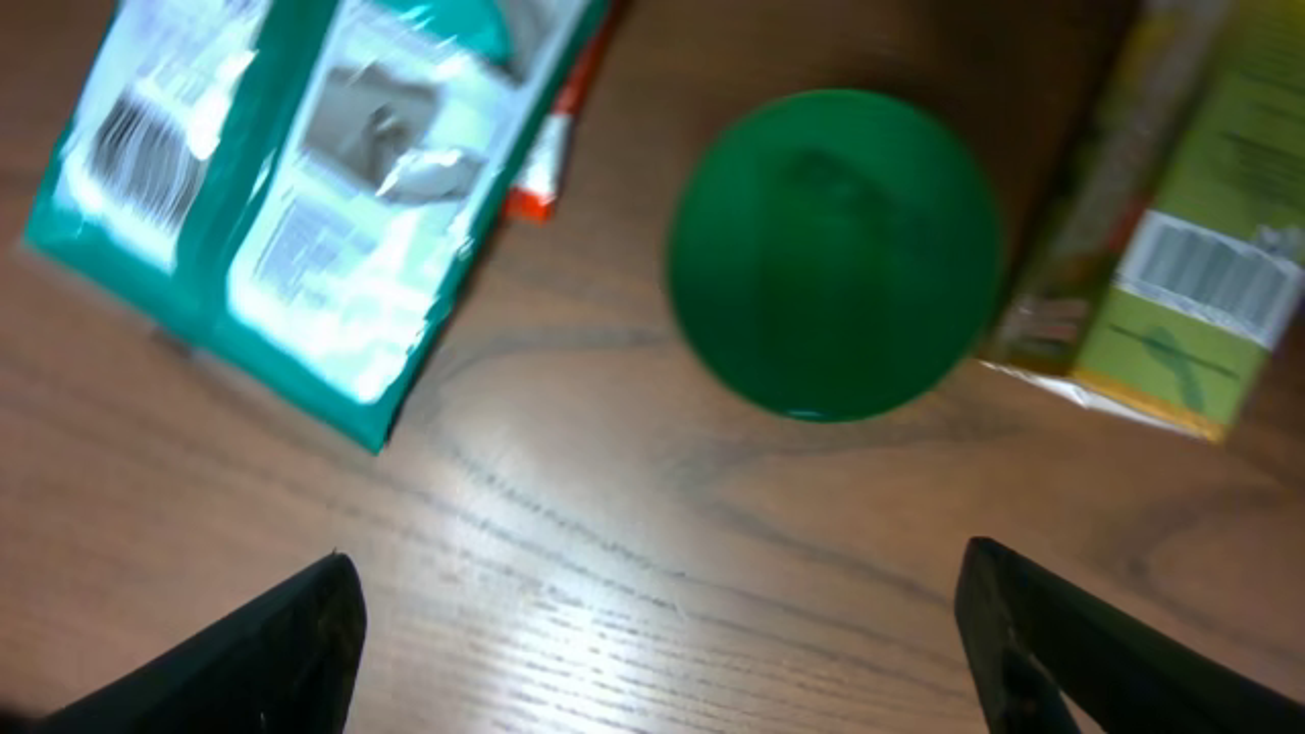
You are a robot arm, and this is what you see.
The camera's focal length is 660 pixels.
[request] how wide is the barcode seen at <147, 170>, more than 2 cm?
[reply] yes
